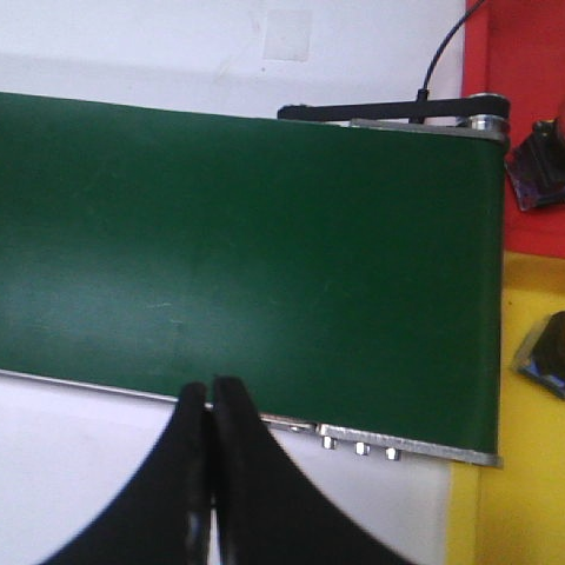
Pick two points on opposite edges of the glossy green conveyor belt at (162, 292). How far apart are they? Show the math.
Physical size ≈ 14.6 cm
Opposite edges: (153, 390), (180, 113)
Apparent size = sqrt((180 - 153)^2 + (390 - 113)^2) = 278 px
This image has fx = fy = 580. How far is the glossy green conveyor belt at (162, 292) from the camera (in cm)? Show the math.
Distance = focal length * physical size / apparent size = 580 * 14.6 / 278 = 30.5 cm
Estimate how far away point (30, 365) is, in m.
0.280
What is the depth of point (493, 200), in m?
0.283
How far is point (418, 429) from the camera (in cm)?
25.6
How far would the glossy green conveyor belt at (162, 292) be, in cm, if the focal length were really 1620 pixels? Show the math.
Distance = focal length * physical size / apparent size = 1620 * 14.6 / 278 = 85.1 cm
